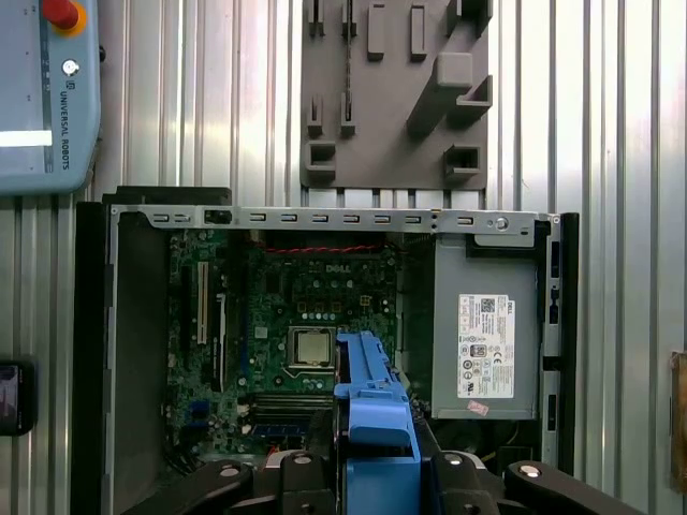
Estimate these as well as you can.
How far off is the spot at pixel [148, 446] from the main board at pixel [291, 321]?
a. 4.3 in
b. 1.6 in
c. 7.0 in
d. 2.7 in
c.
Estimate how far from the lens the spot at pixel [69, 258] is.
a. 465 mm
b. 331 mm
a.
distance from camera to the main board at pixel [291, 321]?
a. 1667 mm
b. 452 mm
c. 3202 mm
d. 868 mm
b.
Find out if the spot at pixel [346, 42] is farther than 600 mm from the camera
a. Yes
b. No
b.
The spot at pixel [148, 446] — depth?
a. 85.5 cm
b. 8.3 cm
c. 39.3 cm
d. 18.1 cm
c.
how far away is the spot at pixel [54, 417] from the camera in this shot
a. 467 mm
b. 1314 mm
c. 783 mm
a.
